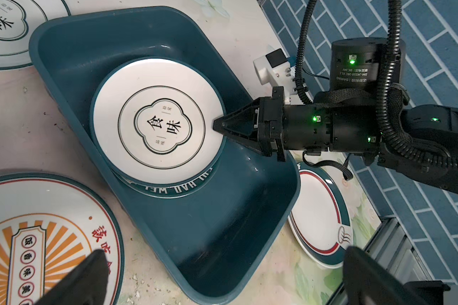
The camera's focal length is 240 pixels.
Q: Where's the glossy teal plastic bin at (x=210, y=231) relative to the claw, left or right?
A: Left
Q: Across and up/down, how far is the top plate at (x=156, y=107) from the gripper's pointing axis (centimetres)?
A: Left by 9.5 centimetres; down by 5.3 centimetres
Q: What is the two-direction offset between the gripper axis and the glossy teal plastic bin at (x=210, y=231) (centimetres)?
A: Left by 1.6 centimetres; down by 19.6 centimetres
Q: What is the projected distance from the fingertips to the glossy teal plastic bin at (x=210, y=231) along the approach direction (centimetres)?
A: 17.7 centimetres
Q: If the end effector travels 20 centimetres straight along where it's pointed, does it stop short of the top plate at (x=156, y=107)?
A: Yes
